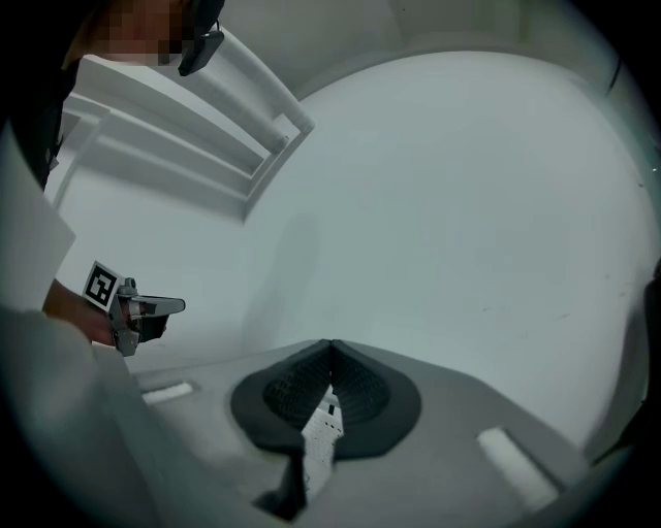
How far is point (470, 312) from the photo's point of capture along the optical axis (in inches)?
12.39

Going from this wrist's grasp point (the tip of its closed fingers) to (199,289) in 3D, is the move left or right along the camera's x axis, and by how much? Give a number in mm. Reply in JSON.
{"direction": "left", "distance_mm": 626}

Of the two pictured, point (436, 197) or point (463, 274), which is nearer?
point (463, 274)

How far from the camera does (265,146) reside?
0.81 m

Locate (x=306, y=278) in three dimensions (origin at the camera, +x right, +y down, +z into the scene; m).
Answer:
(-0.094, 0.064, 0.578)

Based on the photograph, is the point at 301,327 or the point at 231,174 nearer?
the point at 301,327

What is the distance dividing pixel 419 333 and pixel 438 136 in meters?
0.67

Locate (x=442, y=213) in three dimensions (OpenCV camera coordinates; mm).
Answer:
(323, -140, 387)

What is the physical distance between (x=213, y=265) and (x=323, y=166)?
732 millimetres

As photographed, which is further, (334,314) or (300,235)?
(300,235)

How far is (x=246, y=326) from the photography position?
2.364 feet

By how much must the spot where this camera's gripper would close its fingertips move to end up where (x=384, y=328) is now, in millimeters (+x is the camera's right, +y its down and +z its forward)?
(161, 139, 310)

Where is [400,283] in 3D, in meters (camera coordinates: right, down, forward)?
(0.195, 0.060, 0.420)

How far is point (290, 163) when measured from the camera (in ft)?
2.49

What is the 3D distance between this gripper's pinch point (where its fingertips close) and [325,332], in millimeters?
438

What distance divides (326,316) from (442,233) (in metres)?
0.44

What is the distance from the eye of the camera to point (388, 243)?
0.45 meters

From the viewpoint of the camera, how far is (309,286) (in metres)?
0.57

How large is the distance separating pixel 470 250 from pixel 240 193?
3.905 ft

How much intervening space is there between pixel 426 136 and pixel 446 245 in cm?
42.8

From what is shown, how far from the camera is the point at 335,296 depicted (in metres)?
0.51

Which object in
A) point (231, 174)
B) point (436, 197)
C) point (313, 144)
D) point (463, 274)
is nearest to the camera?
point (463, 274)

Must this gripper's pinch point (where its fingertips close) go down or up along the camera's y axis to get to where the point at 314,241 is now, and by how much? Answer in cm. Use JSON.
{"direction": "up", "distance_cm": 13.0}

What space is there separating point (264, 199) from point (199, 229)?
38.4cm

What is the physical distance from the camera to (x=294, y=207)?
26.50 inches

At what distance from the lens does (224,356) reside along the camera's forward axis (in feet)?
2.12

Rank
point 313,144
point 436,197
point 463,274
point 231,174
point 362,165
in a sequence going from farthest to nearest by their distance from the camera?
point 231,174
point 313,144
point 362,165
point 436,197
point 463,274
